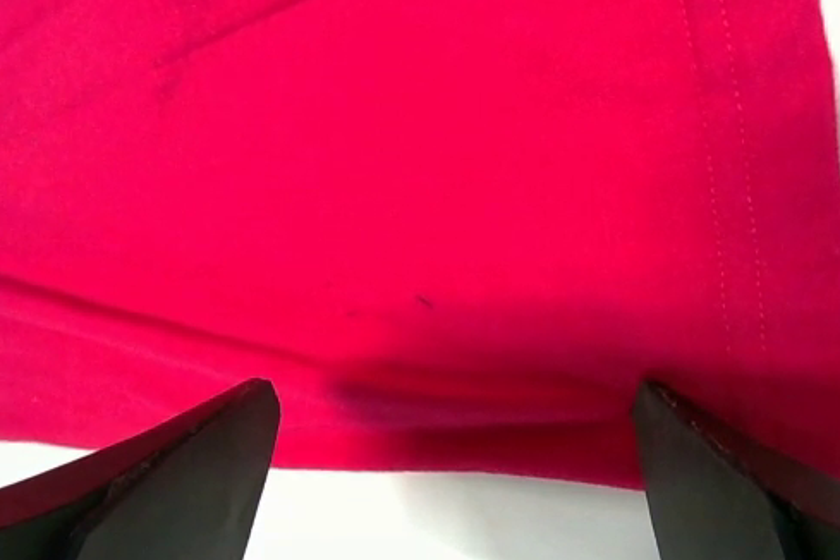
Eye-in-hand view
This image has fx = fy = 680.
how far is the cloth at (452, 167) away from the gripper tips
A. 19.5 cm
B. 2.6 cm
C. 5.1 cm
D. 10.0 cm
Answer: C
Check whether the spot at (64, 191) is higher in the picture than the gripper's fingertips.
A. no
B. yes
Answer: B
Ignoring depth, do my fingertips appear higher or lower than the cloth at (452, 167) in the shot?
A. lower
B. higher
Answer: A
